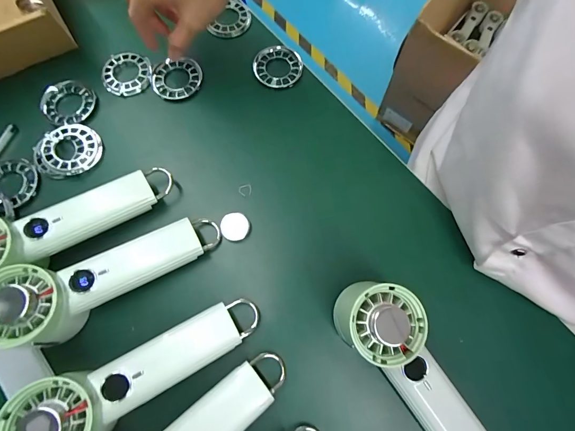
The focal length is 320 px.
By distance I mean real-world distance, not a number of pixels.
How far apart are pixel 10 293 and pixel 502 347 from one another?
17.81 inches

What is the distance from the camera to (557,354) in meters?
0.330

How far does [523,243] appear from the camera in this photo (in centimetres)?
25.9

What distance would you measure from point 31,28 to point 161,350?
353 mm

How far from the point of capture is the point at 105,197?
0.323 meters

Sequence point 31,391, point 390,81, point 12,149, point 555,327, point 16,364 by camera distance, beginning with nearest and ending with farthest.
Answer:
1. point 31,391
2. point 16,364
3. point 555,327
4. point 12,149
5. point 390,81

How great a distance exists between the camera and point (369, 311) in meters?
0.263

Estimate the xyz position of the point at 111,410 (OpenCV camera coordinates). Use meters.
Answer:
(-0.136, 0.151, 0.258)

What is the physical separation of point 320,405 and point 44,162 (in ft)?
1.227

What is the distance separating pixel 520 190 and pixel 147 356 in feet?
1.056

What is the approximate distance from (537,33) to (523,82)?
0.089 feet

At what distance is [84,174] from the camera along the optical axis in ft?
1.176

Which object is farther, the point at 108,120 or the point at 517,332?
the point at 108,120

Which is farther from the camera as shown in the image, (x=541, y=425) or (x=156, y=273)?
(x=541, y=425)

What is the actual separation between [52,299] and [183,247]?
0.108 meters

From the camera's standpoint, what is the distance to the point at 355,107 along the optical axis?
3.963ft

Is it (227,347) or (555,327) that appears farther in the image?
(555,327)

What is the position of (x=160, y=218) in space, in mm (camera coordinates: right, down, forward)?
(-137, 3, 358)

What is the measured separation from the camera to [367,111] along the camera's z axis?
1.202 m

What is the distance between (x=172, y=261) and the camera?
1.013 ft

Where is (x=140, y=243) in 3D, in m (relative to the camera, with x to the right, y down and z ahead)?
(-0.136, 0.026, 0.308)

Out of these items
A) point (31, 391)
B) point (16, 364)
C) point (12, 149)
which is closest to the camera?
point (31, 391)

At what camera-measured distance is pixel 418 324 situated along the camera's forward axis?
0.860 feet
